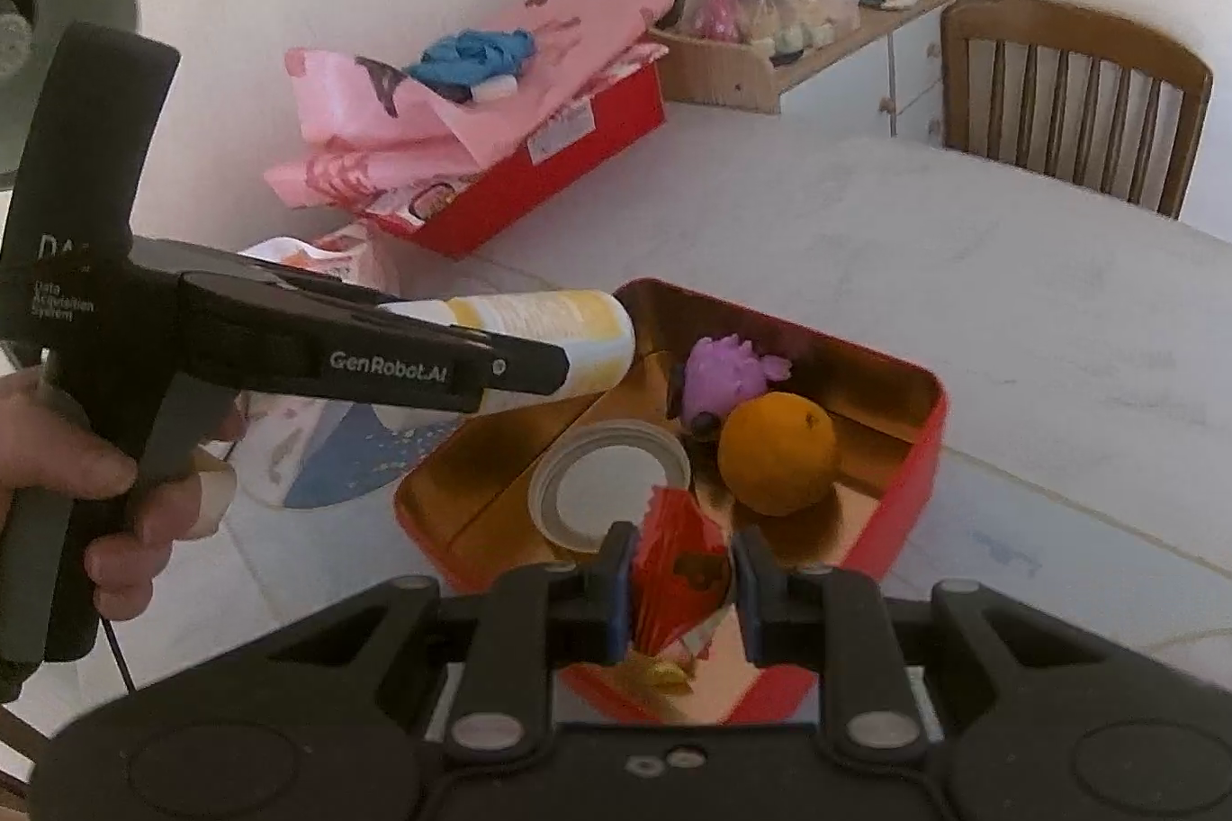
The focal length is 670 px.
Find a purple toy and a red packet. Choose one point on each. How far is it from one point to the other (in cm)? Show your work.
Purple toy: pixel (724, 374), depth ≈ 30.7 cm
Red packet: pixel (679, 565), depth ≈ 12.0 cm
Offset in the image plane ≈ 4.2 cm
Depth offset = 30.7 - 12.0 = 18.7 cm
Straight-line distance = √(offset in the image plane² + depth offset²) = √(4.2² + 18.7²) = 19.2 cm
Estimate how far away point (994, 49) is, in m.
0.904
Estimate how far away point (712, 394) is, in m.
0.307
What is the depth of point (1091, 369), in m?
0.335
